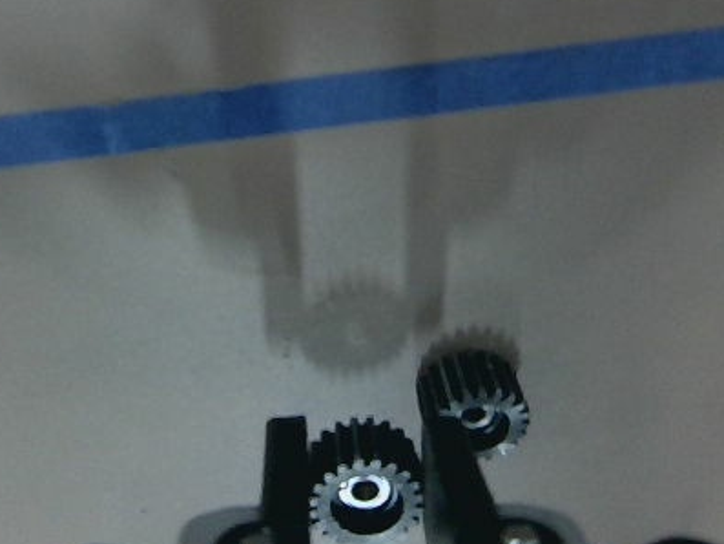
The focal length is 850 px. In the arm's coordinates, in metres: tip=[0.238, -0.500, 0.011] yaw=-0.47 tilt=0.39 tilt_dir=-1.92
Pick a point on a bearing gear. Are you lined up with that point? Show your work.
Bearing gear: pixel (369, 501)
Where the gripper would land: (362, 457)
Error right in the picture ≈ 0.001 m
Error up in the picture ≈ -0.010 m
Picture right, in the arm's axes = (cos(yaw), sin(yaw)) = (cos(-0.47), sin(-0.47)) = (0.892, -0.453)
Picture up, in the arm's axes = (-sin(yaw), cos(yaw)) = (0.453, 0.892)
Move = error right * picture right + error up * picture up = 0.001 * (0.892, -0.453) + (-0.010) * (0.453, 0.892) = (-0.004, -0.009) m
Goal = tip + move = (0.238, -0.500) + (-0.004, -0.009) = (0.234, -0.509) m
Distance to move = sqrt((-0.004)^2 + (-0.009)^2) = 0.010 m
Lined up (within 0.02 m)? 0.010 < 0.02, so yes
